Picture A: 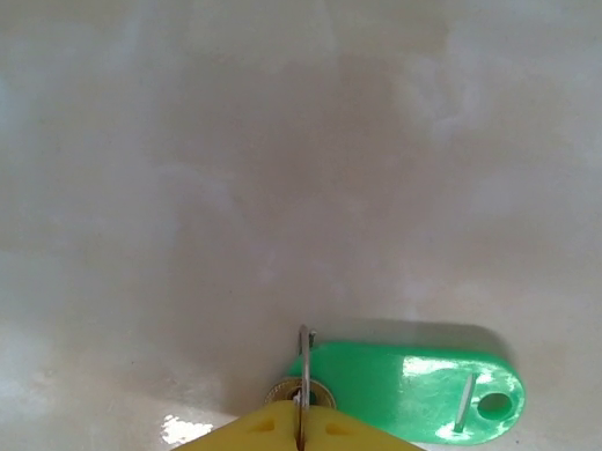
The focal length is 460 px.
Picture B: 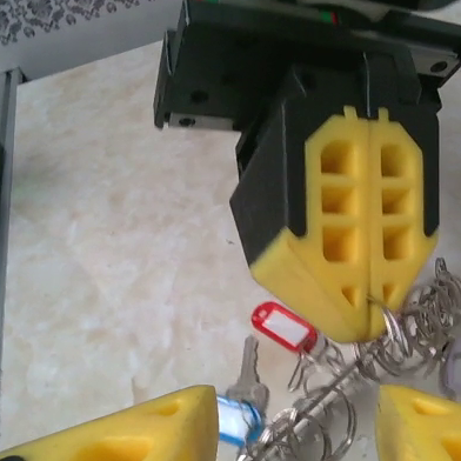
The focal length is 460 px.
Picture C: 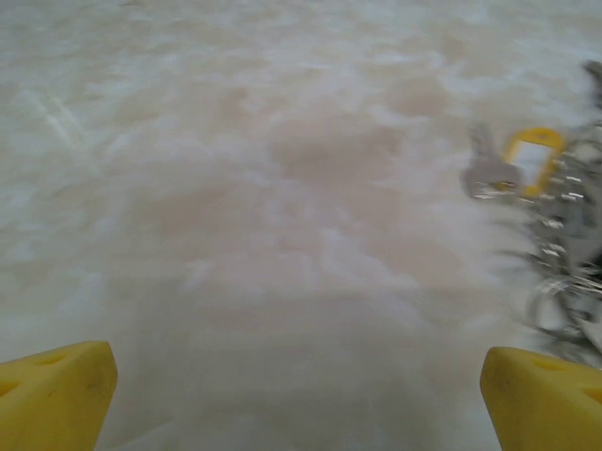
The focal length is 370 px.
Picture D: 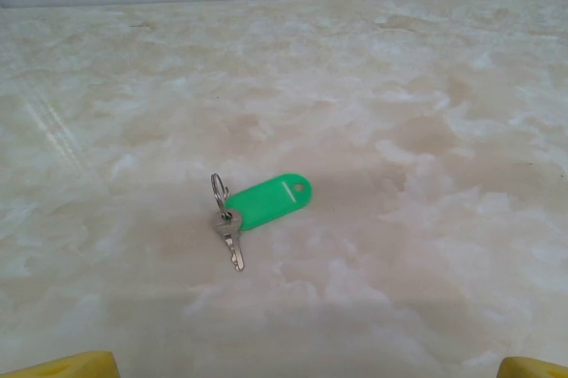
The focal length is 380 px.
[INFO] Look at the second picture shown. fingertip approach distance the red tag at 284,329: 17.0 centimeters
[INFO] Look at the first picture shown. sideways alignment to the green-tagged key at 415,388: 2.3 centimeters right
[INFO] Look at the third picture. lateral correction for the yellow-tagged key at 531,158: Right
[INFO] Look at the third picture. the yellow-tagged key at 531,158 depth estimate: 18.4 centimeters
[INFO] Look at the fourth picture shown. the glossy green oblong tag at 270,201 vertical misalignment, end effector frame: 0.2 centimeters up
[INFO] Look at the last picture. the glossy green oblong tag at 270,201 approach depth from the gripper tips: 11.2 centimeters
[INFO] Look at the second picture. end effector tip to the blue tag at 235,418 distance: 18.0 centimeters
